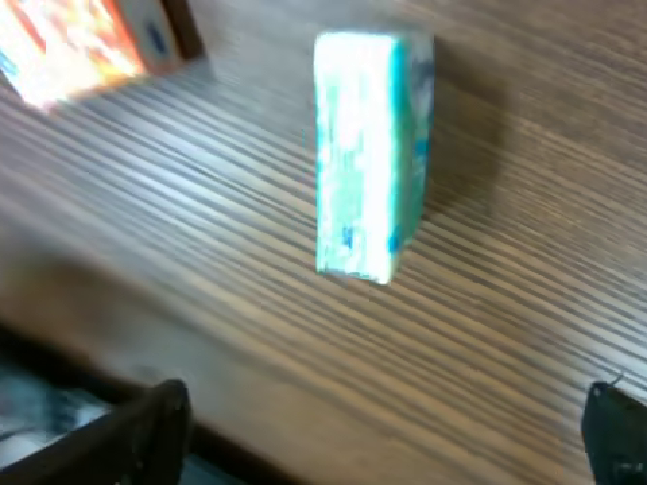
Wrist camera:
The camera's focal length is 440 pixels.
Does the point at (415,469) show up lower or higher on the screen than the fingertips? lower
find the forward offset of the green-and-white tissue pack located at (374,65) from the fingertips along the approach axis 50 millimeters
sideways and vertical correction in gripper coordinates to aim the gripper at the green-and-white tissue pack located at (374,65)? left 3 millimeters, up 66 millimeters
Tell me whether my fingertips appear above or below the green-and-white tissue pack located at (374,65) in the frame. below
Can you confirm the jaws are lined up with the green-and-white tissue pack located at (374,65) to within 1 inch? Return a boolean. false
